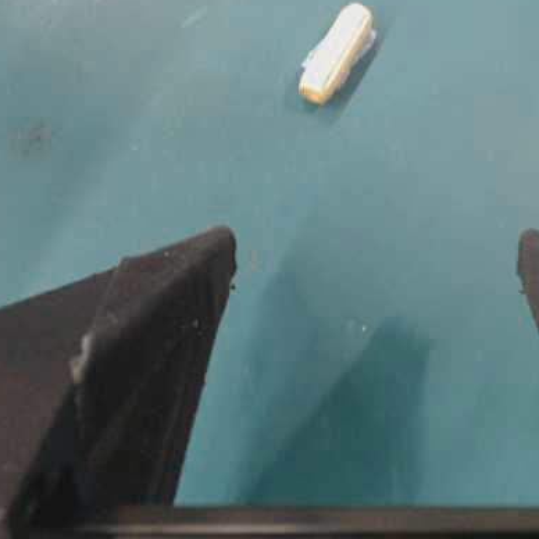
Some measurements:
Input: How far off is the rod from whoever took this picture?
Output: Looking through the camera, the rod is about 8.3 in away.
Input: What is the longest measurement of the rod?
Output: At full length, the rod measures close to 1.1 in.
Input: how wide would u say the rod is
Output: The rod has a width of 0.4 in.
